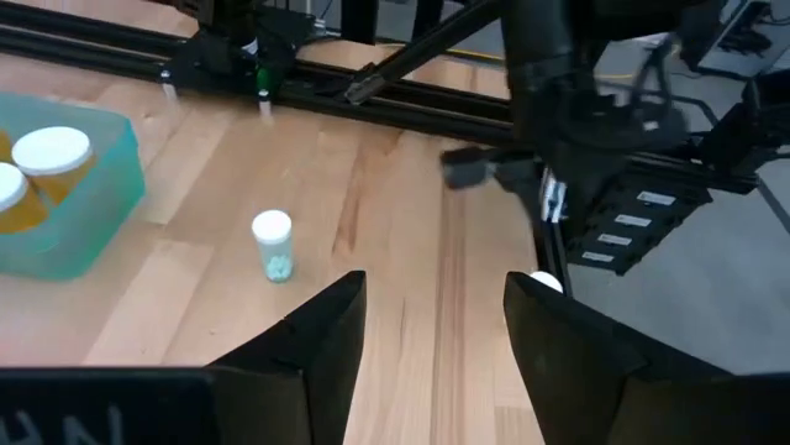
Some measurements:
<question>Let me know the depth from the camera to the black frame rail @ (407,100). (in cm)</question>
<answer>49.4cm.</answer>
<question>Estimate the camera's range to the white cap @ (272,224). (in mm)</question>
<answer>282mm.</answer>
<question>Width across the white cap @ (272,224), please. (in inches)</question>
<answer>1.0in.</answer>
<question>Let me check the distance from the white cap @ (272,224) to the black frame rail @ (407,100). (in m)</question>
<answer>0.280m.</answer>
